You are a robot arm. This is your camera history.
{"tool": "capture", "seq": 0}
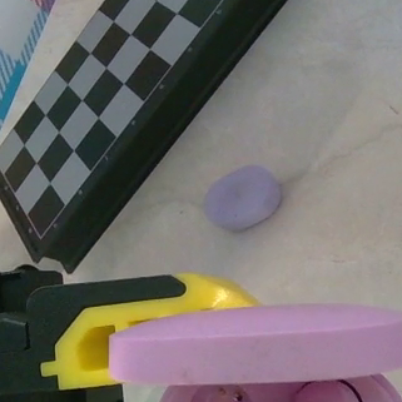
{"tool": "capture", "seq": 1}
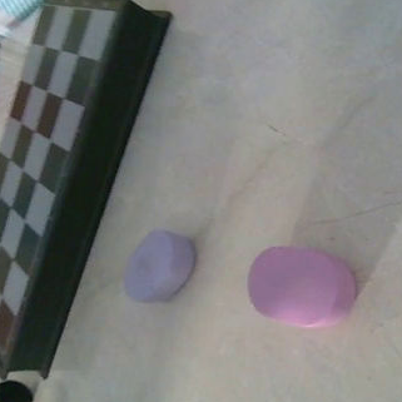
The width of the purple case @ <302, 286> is 4.1 centimeters.
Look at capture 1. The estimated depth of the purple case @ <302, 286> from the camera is 25.3 centimeters.
